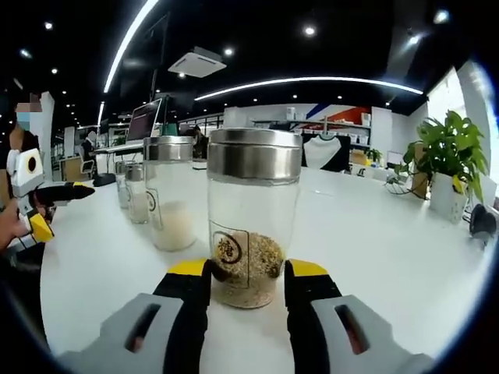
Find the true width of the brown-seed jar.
4.9 cm.

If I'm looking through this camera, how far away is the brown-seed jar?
8.3 cm.

